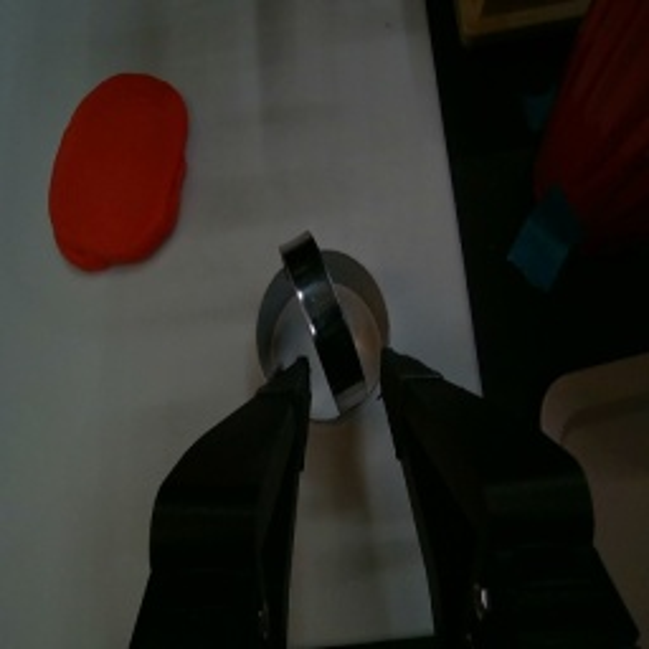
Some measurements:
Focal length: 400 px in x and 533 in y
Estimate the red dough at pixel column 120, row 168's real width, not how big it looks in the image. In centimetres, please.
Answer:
7.0 centimetres
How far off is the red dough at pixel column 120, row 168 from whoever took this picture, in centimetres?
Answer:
21.0 centimetres
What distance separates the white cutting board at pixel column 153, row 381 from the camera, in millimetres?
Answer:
195 millimetres
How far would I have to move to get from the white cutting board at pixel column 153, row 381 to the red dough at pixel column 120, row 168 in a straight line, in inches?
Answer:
3.5 inches
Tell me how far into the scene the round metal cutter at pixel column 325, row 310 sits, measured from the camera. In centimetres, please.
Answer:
13.1 centimetres
